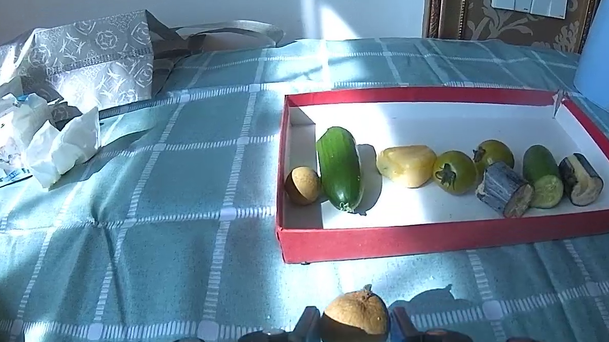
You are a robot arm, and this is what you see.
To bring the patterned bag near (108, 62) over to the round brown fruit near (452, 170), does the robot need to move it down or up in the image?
down
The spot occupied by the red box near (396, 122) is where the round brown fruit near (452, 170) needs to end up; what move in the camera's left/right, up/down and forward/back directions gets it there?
left 0.033 m / up 0.061 m / forward 0.093 m
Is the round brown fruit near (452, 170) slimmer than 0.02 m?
no
